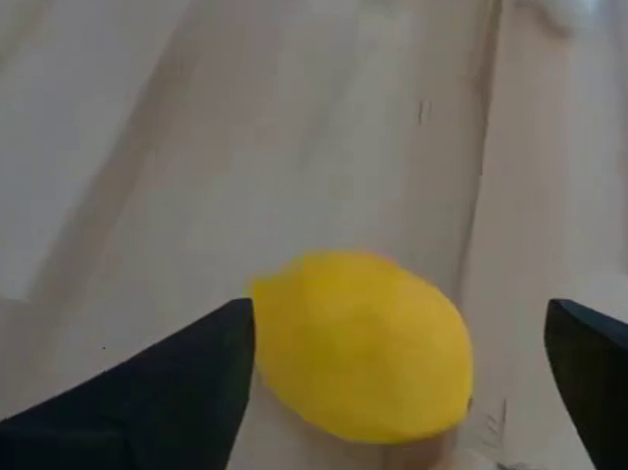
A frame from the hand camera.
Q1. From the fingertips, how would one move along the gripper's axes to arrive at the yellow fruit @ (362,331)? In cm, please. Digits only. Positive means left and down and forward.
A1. [+1.0, +1.2, +1.5]

